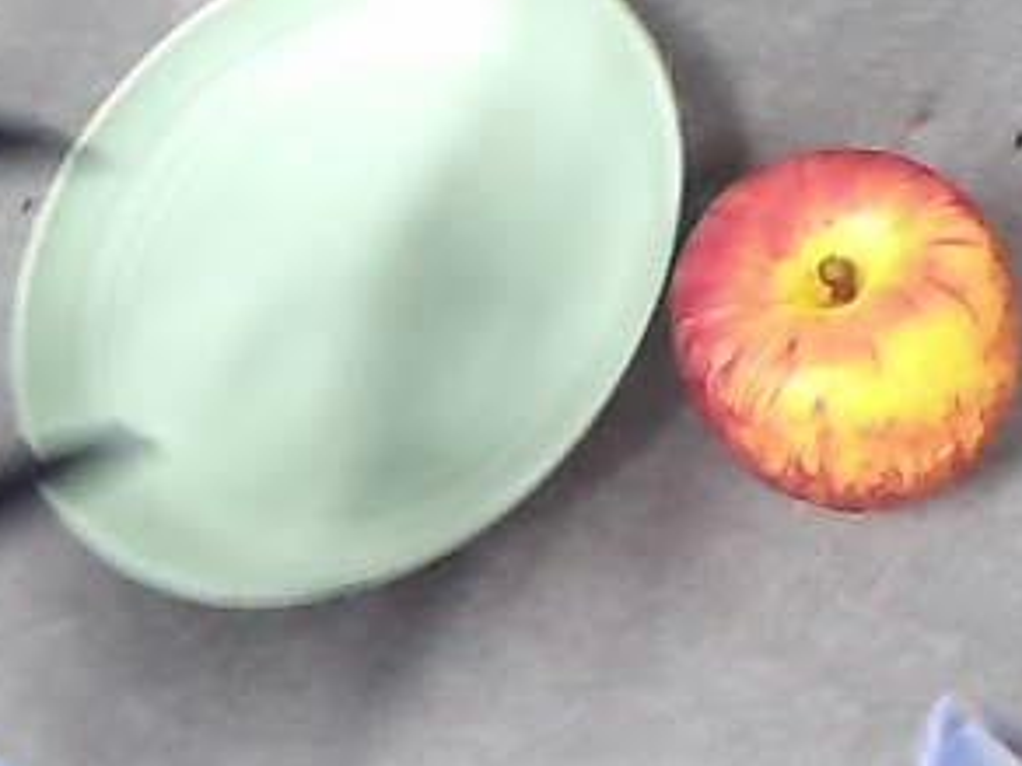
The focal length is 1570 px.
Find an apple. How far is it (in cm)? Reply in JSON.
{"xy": [845, 313], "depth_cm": 31.1}
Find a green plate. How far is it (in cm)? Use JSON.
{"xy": [348, 253], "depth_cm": 44.9}
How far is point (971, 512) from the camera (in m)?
0.349
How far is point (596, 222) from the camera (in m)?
0.417
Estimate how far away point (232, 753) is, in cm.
40.3
